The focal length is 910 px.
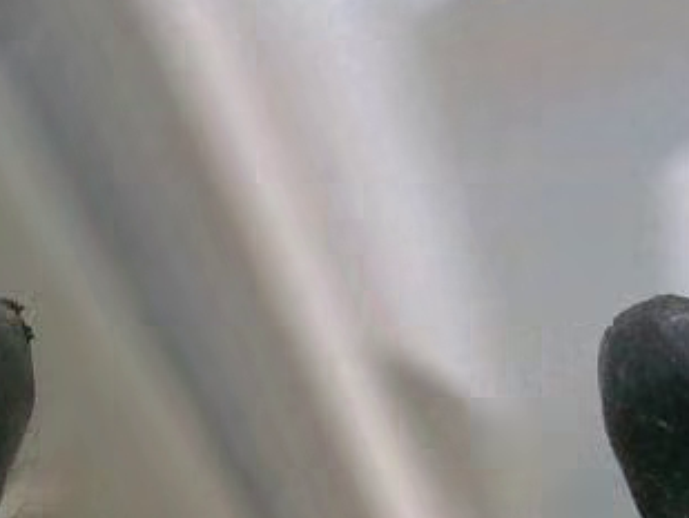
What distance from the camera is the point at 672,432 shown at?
8.7cm

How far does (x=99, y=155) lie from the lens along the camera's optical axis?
22.6 centimetres

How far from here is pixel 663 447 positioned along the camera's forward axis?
0.089 metres

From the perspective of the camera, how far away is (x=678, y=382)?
3.36 inches

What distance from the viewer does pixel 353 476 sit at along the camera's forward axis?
28.1 centimetres

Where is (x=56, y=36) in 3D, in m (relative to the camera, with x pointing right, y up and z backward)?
(-0.066, 0.051, -0.203)

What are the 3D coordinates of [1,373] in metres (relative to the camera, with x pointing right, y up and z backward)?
(-0.034, -0.011, -0.086)

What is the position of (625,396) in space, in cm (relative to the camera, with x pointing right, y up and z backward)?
(2.9, -1.5, -9.7)

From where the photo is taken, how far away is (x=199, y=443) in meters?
0.297

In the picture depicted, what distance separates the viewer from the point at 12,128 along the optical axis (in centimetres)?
22.8

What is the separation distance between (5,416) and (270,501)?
22.6 centimetres

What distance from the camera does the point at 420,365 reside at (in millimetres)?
261

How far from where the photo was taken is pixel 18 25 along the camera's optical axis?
20.4 cm
